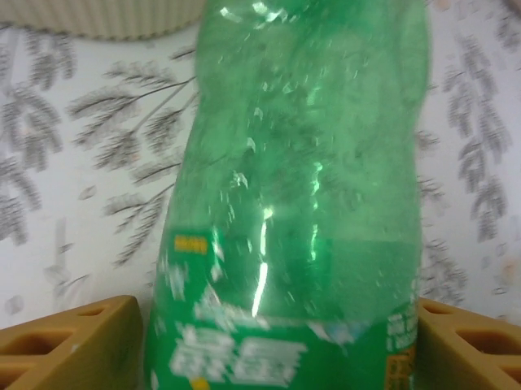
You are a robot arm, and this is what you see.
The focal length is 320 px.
<question>How far apart are the fingertips and the green bottle at column 301, row 187? Measure in inches.</question>
<answer>1.7 inches.</answer>
